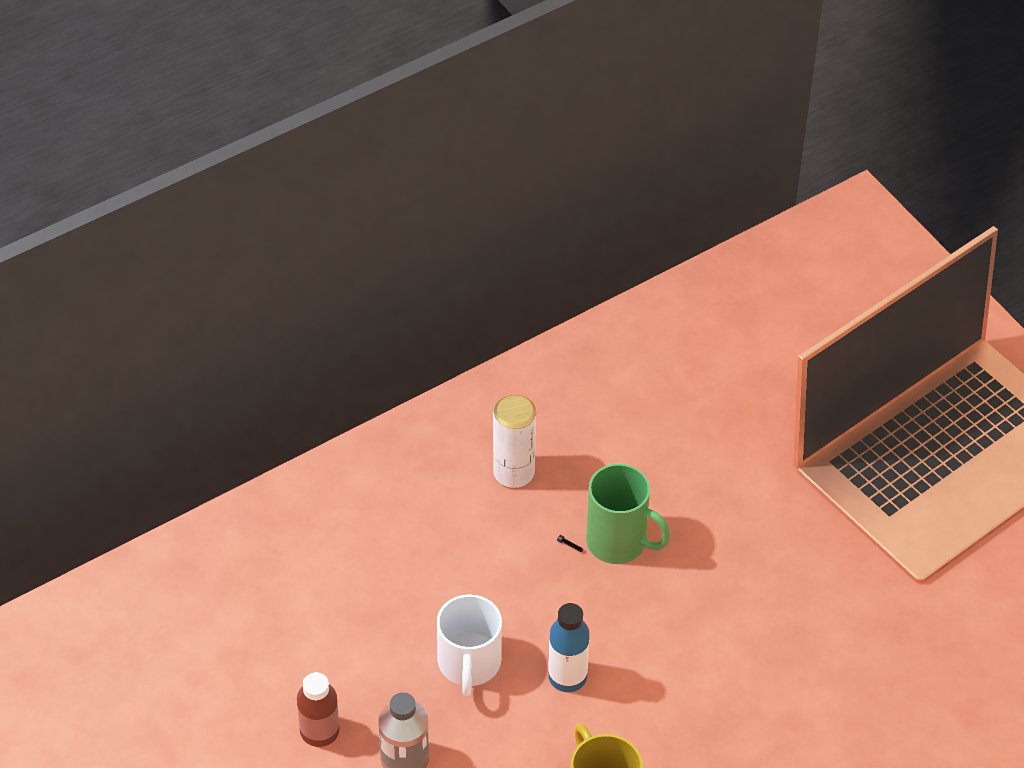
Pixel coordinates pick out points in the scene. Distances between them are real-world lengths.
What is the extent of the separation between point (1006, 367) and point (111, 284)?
1182 millimetres

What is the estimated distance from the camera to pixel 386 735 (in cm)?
322.4

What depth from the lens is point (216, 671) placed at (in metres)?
3.377

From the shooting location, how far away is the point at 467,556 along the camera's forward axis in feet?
11.434

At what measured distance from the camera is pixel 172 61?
4932 mm

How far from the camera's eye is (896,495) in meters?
3.534

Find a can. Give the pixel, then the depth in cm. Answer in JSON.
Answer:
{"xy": [514, 441], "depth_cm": 346.8}

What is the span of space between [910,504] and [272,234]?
0.878 m

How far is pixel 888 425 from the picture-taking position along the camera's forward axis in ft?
11.819

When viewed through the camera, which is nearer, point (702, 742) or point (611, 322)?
point (702, 742)

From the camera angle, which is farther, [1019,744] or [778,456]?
[778,456]

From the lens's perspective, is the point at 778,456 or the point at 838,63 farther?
the point at 838,63

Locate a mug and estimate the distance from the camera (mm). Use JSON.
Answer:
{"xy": [620, 515], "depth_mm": 3397}

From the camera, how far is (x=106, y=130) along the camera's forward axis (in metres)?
4.827

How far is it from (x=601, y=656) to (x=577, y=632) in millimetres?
128

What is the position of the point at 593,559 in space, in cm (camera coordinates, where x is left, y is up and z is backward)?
(-10.2, -22.1, -348.4)

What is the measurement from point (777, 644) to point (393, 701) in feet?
1.661

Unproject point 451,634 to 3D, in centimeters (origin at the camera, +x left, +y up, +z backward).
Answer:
(7.4, -30.7, -340.0)

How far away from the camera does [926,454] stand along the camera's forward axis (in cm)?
357.4
